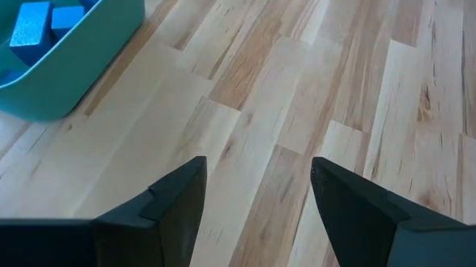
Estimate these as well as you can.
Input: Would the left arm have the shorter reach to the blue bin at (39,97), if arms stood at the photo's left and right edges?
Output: Yes.
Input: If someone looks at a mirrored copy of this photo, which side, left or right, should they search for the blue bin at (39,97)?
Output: Right.
